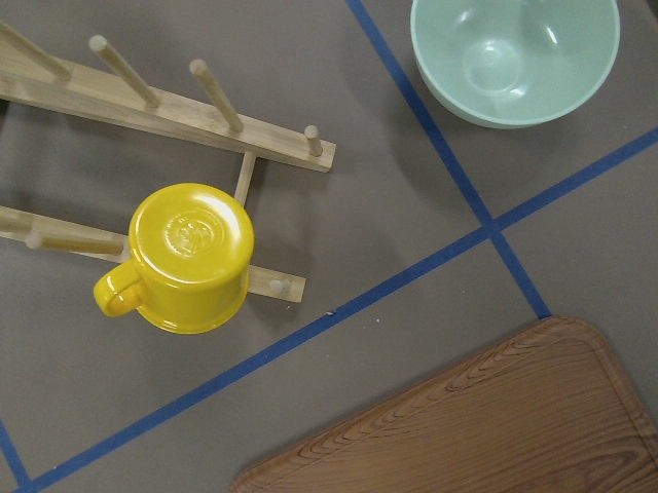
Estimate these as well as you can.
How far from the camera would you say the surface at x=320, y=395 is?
approximately 35.1 centimeters
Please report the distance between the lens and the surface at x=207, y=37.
approximately 37.5 centimeters
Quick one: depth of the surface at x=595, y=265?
approximately 35.1 centimeters
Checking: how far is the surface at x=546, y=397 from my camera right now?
approximately 33.2 centimeters
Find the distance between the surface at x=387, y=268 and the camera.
approximately 35.6 centimeters
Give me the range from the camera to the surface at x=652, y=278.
approximately 34.8 centimeters
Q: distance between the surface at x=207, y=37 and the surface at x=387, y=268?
approximately 22.9 centimeters
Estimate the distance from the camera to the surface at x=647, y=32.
approximately 36.0 centimeters
